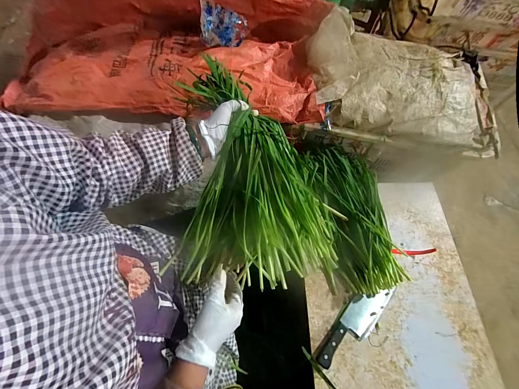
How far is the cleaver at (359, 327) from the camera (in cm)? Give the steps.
Opposite edges: (394, 287), (326, 369)
True size: about 24.8 cm
Size in the image = sqrt((394 - 326)^2 + (369 - 287)^2) = 107 px
Focal length: about 250 px
Depth = focal length * true size / size in the image = 250 * 24.8 / 107 = 57.9 cm
